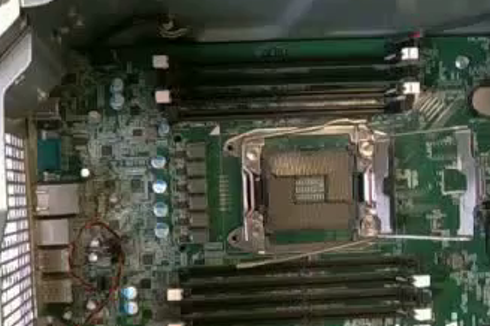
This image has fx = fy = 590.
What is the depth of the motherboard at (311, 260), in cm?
36.5
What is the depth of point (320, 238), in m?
0.364
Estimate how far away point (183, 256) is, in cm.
36.4
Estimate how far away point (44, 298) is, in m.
0.342
